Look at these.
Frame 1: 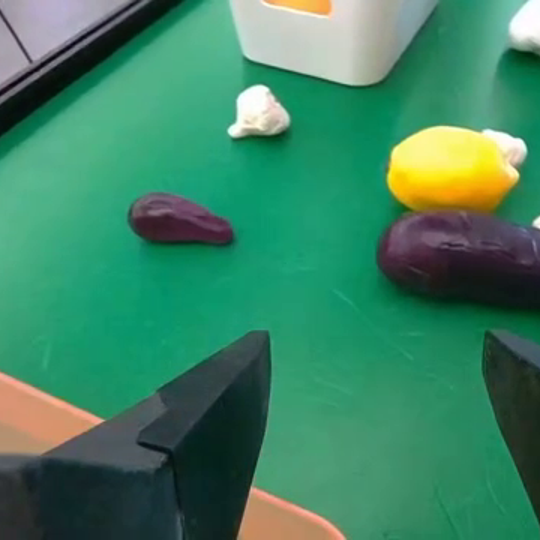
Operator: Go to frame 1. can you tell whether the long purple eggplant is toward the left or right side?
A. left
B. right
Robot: B
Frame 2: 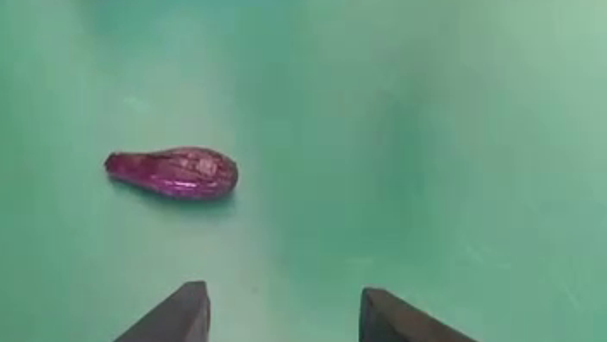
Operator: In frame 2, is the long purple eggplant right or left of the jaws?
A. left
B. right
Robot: A
